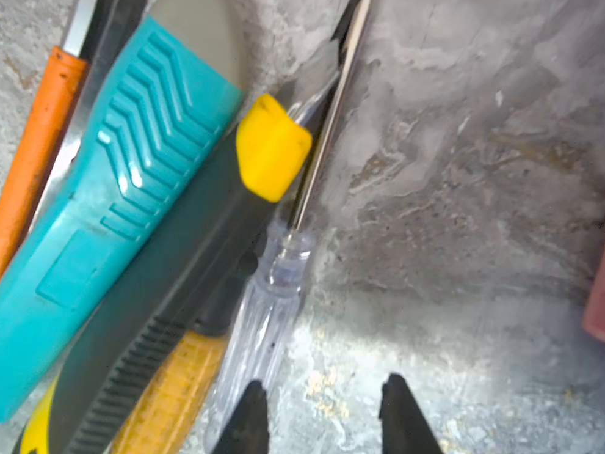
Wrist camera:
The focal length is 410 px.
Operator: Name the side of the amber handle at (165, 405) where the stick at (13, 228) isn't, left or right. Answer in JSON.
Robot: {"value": "right"}
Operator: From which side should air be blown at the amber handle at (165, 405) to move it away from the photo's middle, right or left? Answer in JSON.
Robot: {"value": "right"}
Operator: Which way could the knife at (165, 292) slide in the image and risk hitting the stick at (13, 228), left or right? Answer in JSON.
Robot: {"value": "left"}
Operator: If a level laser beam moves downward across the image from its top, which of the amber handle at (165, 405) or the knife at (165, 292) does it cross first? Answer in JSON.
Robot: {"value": "the knife"}
